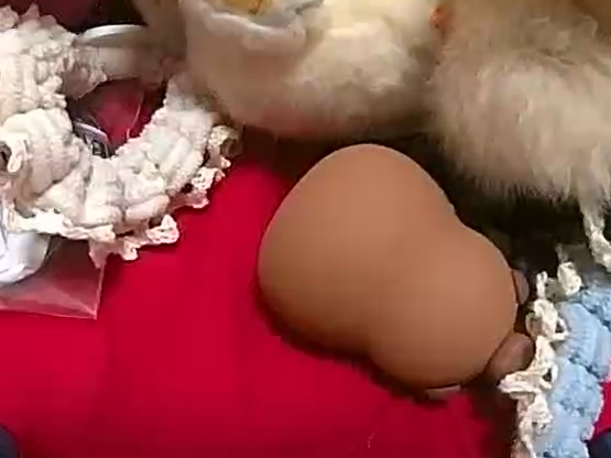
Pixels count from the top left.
To avoid crossing, the arm entering from the image's left edge should take which object, the brown gourd-shaped toy or the blue crocheted scrunchie?
the brown gourd-shaped toy

Along the image's horizontal, which way should someone push the blue crocheted scrunchie to move it toward the brown gourd-shaped toy, right or left?
left

